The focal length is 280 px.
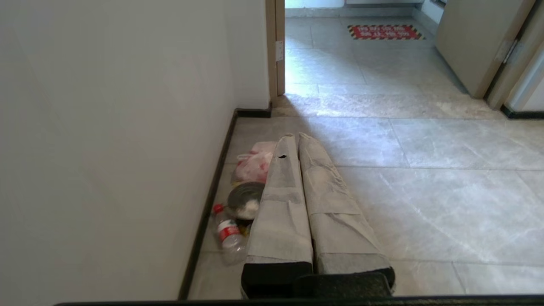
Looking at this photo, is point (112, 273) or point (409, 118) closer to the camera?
point (112, 273)

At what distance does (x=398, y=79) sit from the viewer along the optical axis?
1.745 meters

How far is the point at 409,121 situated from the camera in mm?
1384

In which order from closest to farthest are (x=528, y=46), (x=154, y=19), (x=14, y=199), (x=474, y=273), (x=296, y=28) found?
(x=14, y=199)
(x=154, y=19)
(x=474, y=273)
(x=528, y=46)
(x=296, y=28)

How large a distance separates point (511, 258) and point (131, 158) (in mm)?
1072

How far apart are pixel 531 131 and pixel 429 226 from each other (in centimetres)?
85.8

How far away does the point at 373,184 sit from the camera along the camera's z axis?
3.510 feet

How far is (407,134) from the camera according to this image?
130.4cm

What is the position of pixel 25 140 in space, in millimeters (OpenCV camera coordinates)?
(-275, -20, 309)

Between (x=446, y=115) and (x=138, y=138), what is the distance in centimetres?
146.9

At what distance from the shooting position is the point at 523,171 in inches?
43.19

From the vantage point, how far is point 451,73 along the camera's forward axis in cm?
178.5

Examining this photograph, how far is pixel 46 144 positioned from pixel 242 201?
63.3cm

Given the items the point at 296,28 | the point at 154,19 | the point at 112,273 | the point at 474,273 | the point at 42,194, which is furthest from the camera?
the point at 296,28

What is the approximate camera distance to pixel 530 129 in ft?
4.278

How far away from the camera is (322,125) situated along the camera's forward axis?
138.1 cm

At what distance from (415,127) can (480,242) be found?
632 mm

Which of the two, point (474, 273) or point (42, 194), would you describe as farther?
point (474, 273)

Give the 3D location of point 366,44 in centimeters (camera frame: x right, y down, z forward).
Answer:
(76.4, -91.4, 224.1)

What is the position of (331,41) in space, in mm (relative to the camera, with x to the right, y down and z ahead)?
(504, -979, 2333)

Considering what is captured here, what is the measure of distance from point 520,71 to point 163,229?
166.7 centimetres

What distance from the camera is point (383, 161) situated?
117.0 centimetres

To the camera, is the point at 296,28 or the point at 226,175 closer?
the point at 226,175
